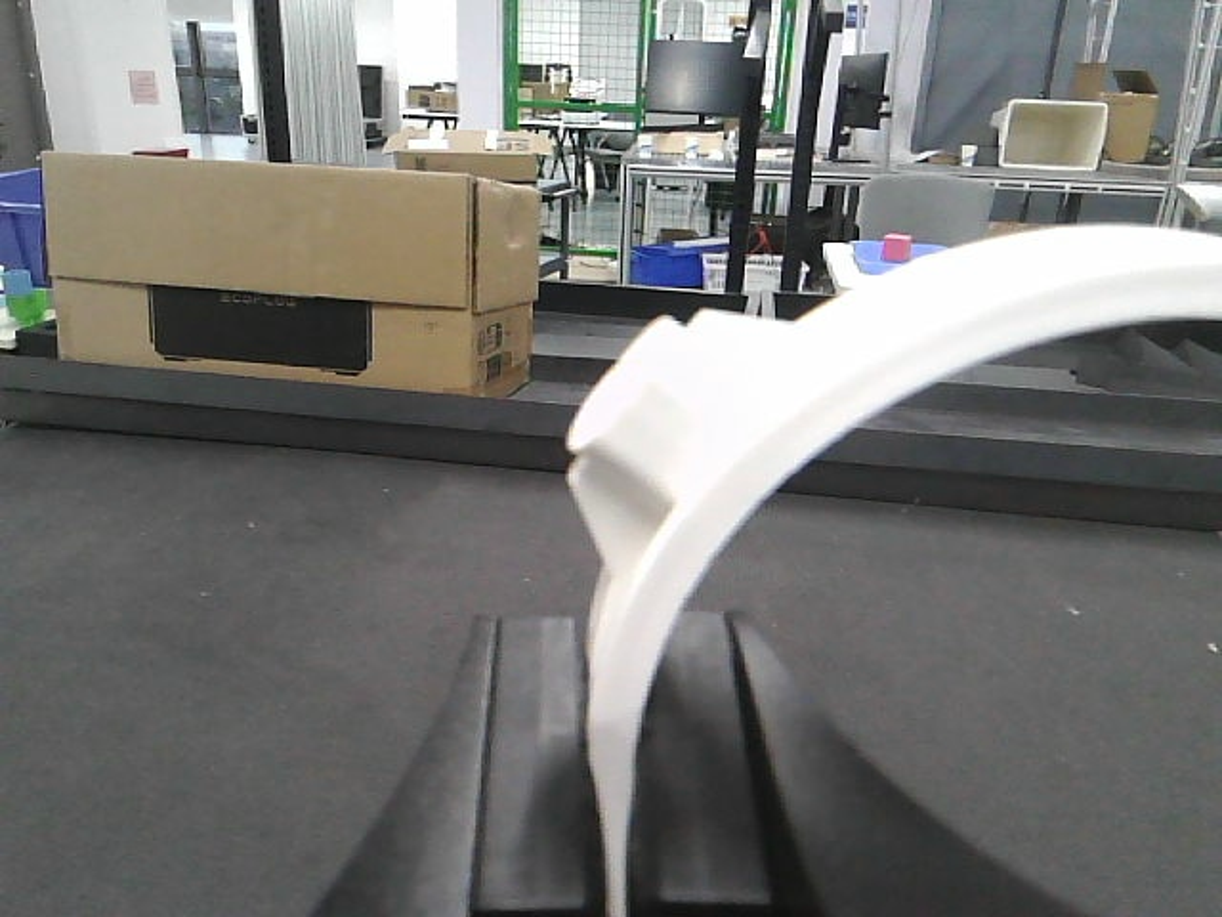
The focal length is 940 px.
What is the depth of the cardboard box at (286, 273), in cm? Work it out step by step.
Real size ≈ 22.5 cm
Edges: (279, 378), (294, 164)
Size in pixels = √((294 − 279)² + (378 − 164)²) = 215 px
Distance from the camera = focal length × real size ÷ size in pixels = 940 × 22.5 ÷ 215 = 98.4 cm
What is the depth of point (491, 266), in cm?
99.1
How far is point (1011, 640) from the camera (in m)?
0.716
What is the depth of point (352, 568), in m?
0.789
